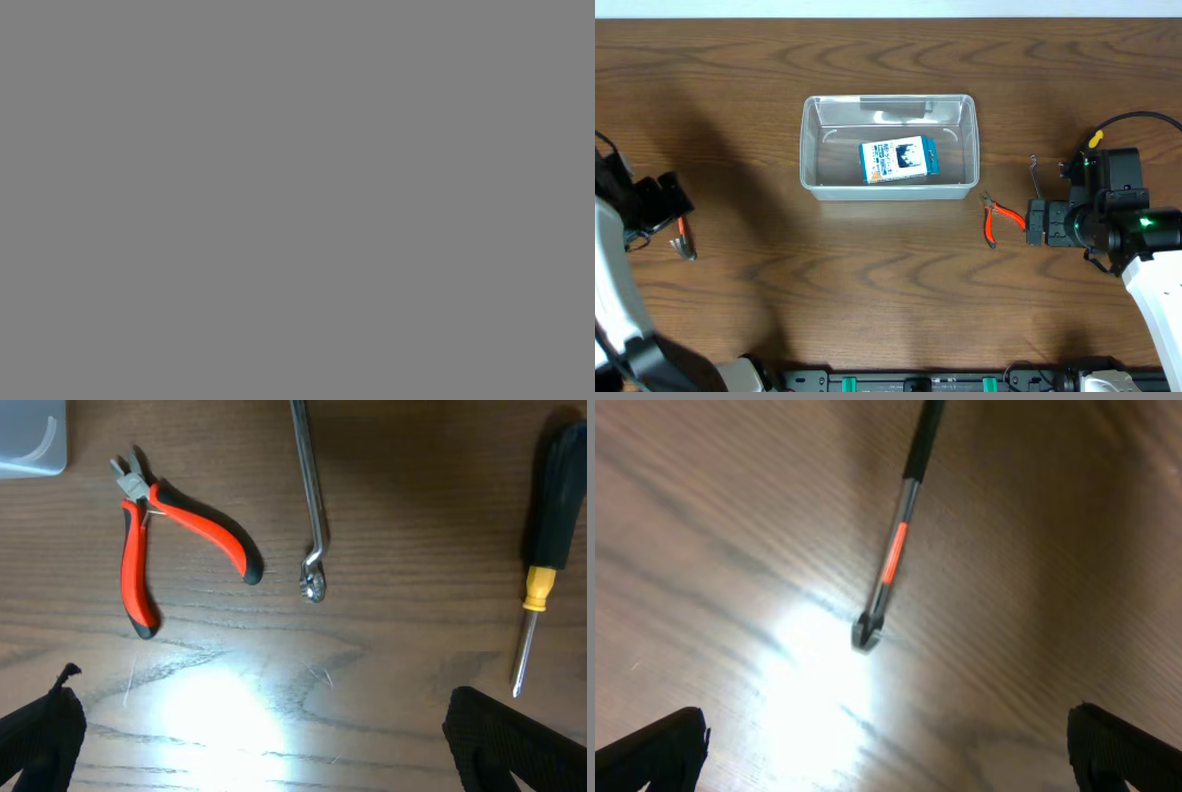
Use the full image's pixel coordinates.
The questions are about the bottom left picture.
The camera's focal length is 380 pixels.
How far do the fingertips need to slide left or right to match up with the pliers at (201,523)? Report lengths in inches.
My estimate is 1.4 in left.
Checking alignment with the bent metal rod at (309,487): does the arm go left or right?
Confirmed: right.
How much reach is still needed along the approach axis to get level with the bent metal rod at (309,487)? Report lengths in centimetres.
The bent metal rod at (309,487): 14.7 cm.
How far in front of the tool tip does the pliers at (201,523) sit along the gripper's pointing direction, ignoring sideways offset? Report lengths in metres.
Still 0.135 m.
